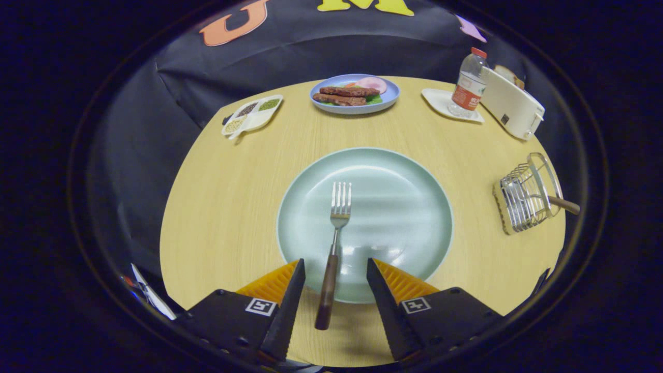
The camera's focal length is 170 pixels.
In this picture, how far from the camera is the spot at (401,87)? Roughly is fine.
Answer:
Maybe 337 mm.
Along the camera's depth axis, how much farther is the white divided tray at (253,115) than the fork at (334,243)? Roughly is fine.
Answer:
The white divided tray at (253,115) sits 162 mm further back.
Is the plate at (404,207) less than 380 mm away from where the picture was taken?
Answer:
yes
